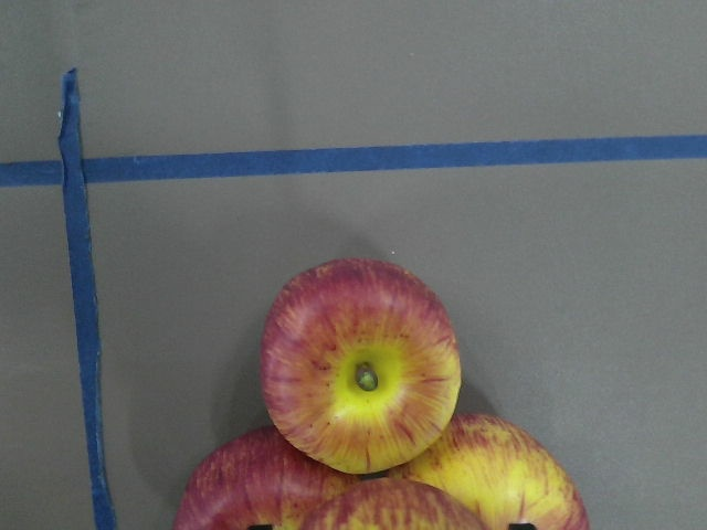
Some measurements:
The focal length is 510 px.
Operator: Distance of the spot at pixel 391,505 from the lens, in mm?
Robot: 136 millimeters
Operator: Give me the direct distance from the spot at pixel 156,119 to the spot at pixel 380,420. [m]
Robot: 0.146 meters
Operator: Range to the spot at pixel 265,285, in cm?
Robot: 21.3 centimeters
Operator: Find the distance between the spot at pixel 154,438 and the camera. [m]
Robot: 0.217 meters
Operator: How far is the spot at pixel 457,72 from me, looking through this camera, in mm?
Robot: 210 millimeters
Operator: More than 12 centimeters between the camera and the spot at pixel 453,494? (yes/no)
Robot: yes
